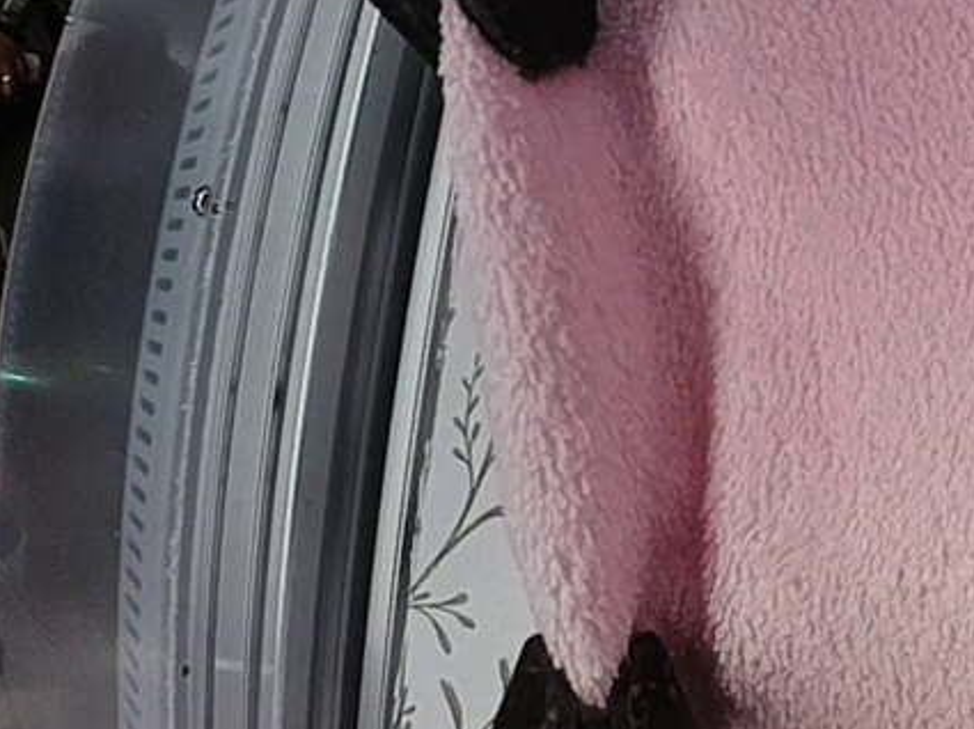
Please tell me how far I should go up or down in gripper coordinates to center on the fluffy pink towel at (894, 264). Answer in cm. up by 5.0
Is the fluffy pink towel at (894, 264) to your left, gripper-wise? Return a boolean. false
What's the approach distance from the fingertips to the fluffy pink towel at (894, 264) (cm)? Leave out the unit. 1.6
